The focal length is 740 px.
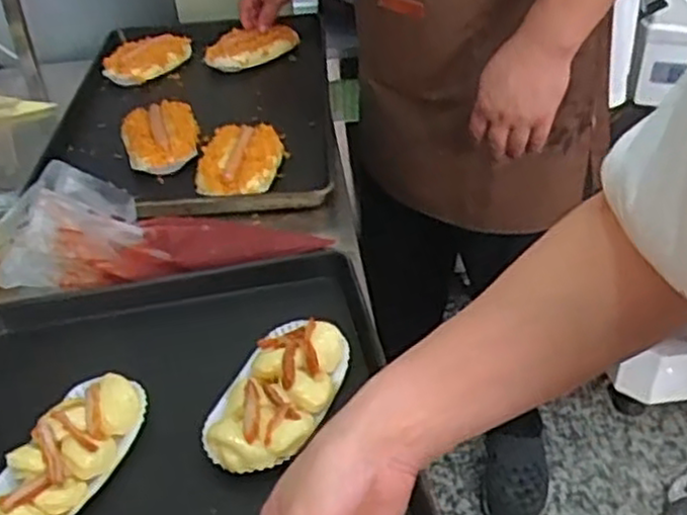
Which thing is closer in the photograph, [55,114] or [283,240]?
[283,240]

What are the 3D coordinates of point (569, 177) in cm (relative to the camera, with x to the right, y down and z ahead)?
(31.2, -11.1, 105.5)

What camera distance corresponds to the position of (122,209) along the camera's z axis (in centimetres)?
92.4

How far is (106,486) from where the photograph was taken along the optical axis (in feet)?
2.04

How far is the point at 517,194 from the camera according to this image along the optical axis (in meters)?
1.06

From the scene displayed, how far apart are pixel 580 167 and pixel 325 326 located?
1.667ft

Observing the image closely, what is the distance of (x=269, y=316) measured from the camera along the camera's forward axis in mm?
811

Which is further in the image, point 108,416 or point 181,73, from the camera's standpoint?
point 181,73

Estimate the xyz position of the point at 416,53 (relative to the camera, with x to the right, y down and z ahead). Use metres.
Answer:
(0.097, -0.274, 1.002)

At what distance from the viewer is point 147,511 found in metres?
0.60

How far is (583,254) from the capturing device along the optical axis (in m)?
0.40

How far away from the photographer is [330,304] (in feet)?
2.65

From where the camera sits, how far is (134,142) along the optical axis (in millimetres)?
1083

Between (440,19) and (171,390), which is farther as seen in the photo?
(440,19)

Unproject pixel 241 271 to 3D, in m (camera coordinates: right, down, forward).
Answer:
(-0.113, 0.016, 0.816)

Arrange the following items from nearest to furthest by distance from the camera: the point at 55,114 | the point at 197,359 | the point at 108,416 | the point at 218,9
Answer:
the point at 108,416 < the point at 197,359 < the point at 55,114 < the point at 218,9

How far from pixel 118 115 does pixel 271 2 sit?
377 millimetres

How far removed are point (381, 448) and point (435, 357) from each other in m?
0.06

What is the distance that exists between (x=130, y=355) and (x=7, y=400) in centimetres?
14.5

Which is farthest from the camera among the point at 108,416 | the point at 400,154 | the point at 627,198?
the point at 400,154

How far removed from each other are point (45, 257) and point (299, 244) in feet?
0.96

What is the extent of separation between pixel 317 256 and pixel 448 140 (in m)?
0.32

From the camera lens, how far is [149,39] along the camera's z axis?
1.44m
